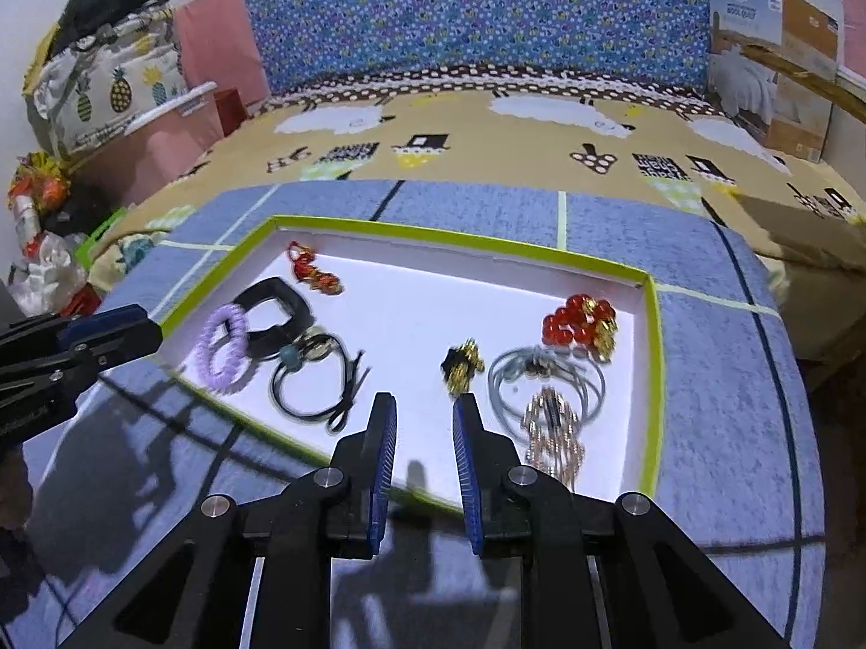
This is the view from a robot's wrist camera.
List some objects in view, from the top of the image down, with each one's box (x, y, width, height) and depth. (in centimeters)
pink plastic container: [79, 82, 145, 124], 78.1 cm
black wristband: [233, 277, 81, 83], 20.5 cm
red bead bracelet: [542, 294, 75, 67], 18.0 cm
purple beaded bracelet: [195, 303, 53, 88], 19.3 cm
black cord bracelet: [270, 333, 97, 100], 18.0 cm
black and gold bracelet: [441, 338, 44, 60], 18.0 cm

